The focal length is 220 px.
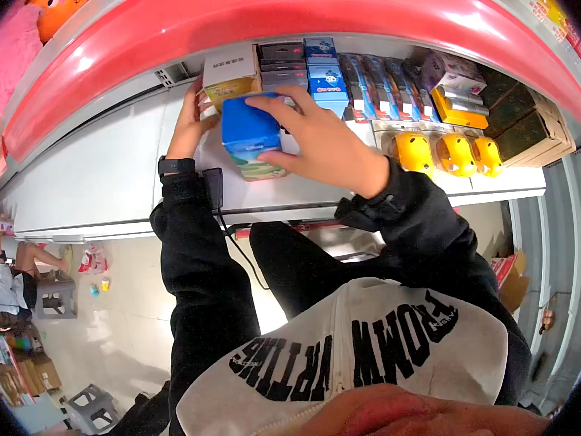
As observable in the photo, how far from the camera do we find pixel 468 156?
320 mm

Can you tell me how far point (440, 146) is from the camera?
1.212 ft

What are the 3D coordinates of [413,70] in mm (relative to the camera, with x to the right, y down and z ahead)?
(309, -360, 402)

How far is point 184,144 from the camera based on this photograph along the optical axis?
1.054 ft

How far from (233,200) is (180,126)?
0.161 meters

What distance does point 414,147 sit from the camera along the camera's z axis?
1.077ft

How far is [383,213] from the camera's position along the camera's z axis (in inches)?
10.04

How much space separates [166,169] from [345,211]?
0.293 metres

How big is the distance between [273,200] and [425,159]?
0.928ft

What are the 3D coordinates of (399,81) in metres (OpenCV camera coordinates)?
(0.256, -0.315, 0.405)

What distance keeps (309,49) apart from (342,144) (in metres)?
0.255

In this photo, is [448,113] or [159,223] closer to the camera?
[159,223]

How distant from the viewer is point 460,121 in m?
0.378

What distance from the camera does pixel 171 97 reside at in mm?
419

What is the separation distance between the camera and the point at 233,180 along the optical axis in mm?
391

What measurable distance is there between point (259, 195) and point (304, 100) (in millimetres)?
204

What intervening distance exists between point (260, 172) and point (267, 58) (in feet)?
0.680

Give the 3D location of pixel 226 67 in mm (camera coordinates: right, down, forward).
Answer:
(-99, -233, 280)

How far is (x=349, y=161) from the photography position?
0.746 ft

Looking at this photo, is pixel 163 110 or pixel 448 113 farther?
pixel 163 110
